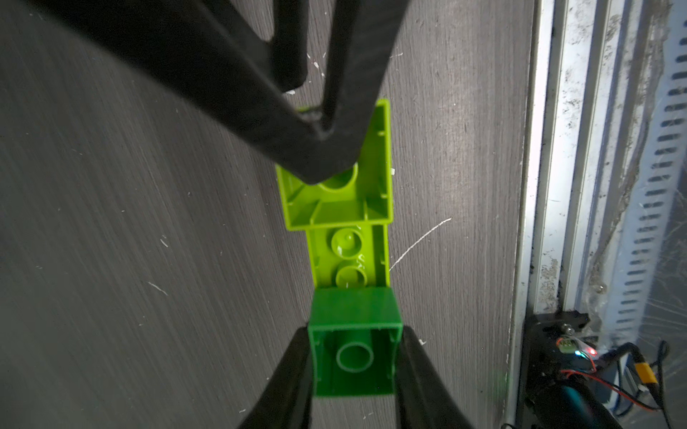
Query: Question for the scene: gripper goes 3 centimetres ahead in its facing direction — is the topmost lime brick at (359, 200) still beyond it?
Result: nope
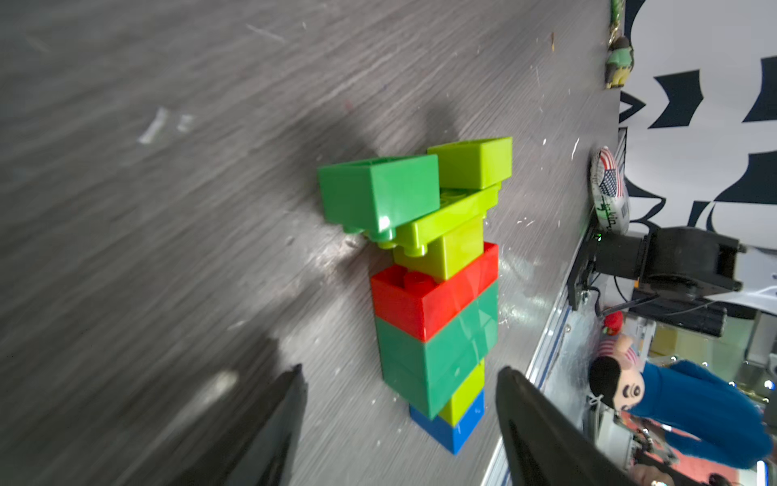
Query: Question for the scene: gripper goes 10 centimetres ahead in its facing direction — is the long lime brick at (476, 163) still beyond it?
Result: nope
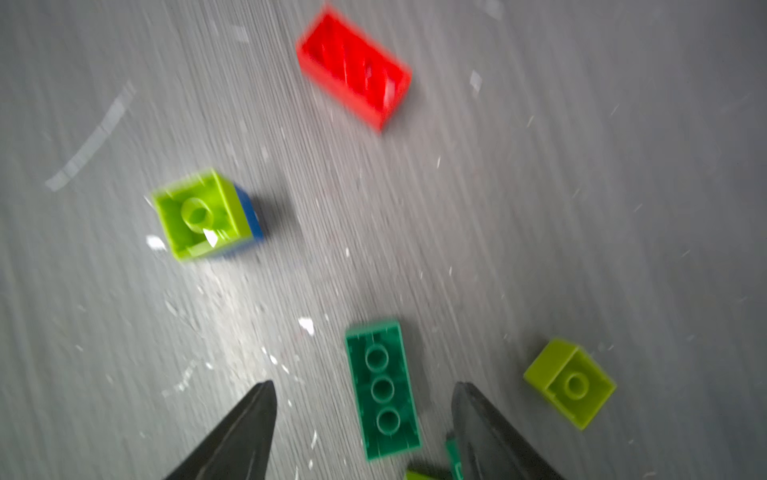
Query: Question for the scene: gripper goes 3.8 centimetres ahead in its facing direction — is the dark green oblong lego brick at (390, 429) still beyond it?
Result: nope
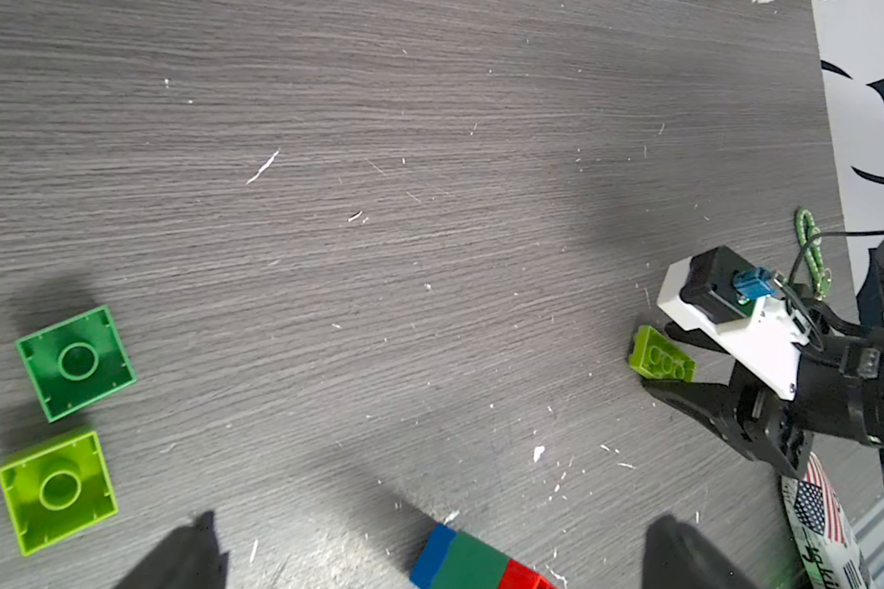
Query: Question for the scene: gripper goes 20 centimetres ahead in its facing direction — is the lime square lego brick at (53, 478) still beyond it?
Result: nope
